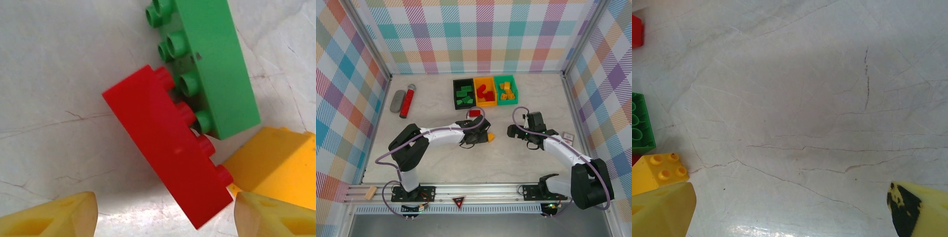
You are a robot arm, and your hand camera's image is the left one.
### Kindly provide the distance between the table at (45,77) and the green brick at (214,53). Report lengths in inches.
Approx. 2.8 in

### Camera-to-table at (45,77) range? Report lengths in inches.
Approx. 3.9 in

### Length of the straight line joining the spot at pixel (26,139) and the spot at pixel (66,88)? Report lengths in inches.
Approx. 1.1 in

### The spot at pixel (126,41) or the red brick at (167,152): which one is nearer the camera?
The red brick at (167,152)

